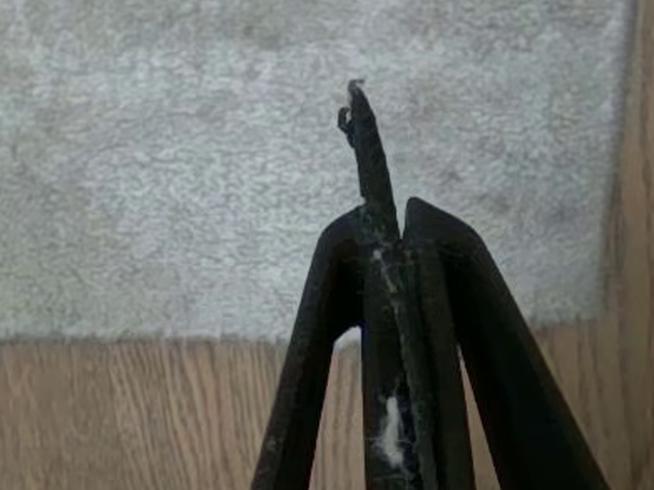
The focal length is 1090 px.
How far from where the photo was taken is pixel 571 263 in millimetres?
475

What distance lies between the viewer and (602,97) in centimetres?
45.2

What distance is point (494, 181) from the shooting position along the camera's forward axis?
17.94 inches

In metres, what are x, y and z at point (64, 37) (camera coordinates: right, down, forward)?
(-0.107, -0.084, 0.442)

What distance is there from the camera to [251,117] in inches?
17.78

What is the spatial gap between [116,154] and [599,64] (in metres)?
0.203

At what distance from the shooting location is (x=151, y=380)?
0.511 meters

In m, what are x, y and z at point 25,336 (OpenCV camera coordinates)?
(-0.138, 0.042, 0.491)

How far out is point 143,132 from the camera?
0.456m

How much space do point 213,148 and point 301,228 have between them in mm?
50

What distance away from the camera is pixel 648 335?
0.508 m

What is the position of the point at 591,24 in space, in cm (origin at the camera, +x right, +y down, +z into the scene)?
(10.5, -8.7, 43.9)

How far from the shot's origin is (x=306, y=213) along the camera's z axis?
1.510 ft

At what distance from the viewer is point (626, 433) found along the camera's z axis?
1.734 ft
